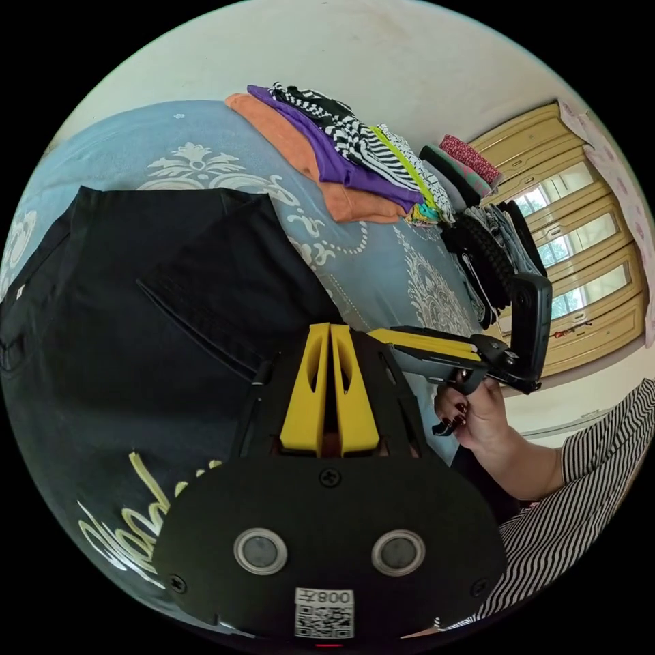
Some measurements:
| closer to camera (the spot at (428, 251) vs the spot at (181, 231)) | spot at (181, 231) |
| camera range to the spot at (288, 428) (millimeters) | 65 |
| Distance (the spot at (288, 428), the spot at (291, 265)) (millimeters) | 162 |
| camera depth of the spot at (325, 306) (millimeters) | 197 |
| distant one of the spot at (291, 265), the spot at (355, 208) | spot at (355, 208) |
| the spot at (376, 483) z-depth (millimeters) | 45 |
